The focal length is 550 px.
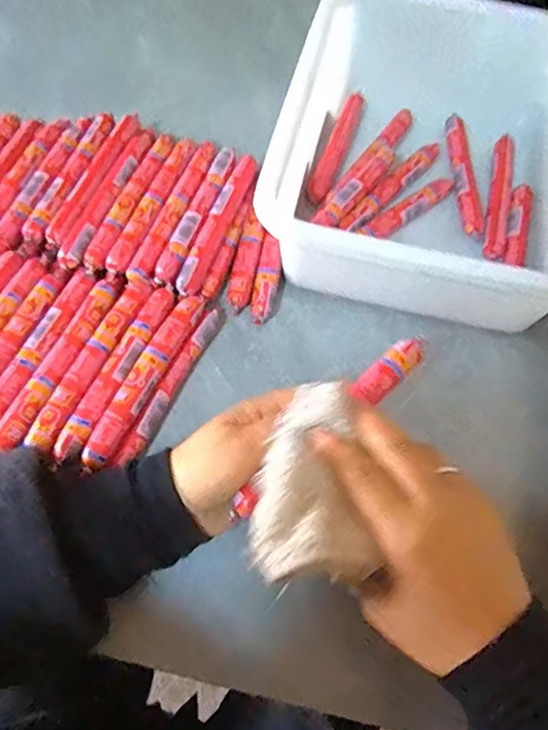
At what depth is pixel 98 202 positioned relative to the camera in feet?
1.54

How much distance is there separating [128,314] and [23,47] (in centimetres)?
40.0

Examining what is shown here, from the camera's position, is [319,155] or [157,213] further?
[319,155]

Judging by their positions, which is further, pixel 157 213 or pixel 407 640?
pixel 157 213

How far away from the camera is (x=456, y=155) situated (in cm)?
53.1

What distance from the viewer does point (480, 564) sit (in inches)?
10.13

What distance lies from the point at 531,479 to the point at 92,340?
34.3 cm

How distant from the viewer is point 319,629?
1.193ft

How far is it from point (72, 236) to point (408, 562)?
1.184 ft

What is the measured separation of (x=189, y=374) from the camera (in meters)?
0.43

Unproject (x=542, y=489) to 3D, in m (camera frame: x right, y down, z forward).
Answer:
(0.198, 0.092, 0.405)

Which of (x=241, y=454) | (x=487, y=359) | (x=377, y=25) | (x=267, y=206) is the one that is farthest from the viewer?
(x=377, y=25)

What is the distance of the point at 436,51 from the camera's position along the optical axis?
0.53 m

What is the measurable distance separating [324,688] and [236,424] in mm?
181

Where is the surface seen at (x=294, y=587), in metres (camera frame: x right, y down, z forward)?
(0.014, 0.150, 0.371)

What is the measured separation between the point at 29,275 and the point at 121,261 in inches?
2.80

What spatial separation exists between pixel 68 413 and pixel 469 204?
38.3cm

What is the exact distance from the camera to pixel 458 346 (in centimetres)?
45.5

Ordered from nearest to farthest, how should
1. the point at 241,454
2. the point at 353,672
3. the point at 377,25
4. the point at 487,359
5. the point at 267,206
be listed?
the point at 241,454, the point at 353,672, the point at 267,206, the point at 487,359, the point at 377,25

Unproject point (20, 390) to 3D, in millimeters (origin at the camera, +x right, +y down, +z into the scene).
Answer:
(-178, 18, 387)

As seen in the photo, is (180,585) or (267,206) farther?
(267,206)

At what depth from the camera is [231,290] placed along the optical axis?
1.494 feet

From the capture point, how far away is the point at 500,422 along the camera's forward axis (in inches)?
17.01
